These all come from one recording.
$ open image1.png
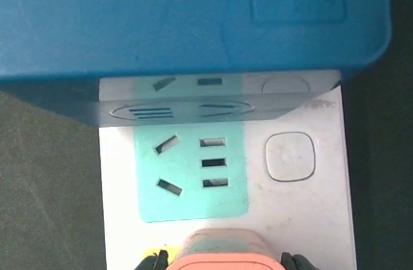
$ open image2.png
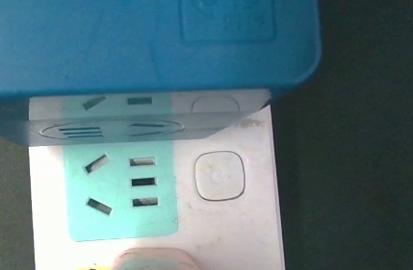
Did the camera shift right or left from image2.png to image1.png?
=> left
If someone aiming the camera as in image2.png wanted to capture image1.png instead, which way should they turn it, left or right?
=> left
